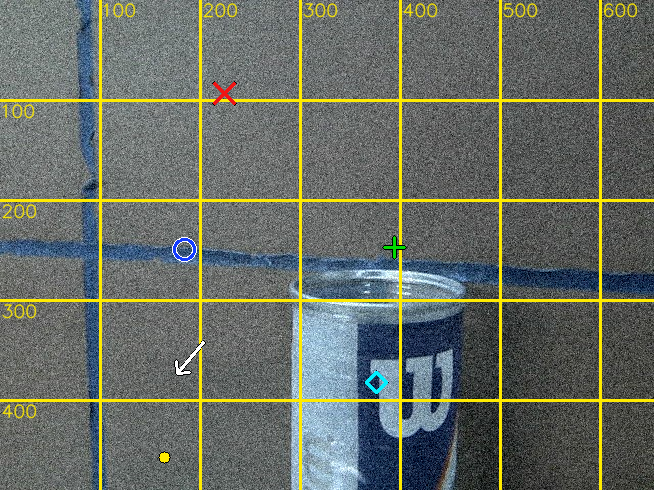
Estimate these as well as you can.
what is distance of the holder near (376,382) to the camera 17.6 cm
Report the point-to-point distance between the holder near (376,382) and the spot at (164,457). 17.9 cm
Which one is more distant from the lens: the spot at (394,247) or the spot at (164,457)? The spot at (164,457)
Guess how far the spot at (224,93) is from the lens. 25.5 cm
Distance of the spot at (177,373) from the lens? 27.9 cm
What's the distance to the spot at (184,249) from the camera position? 27.0 cm
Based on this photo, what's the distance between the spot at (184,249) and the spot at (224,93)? 8.9 cm
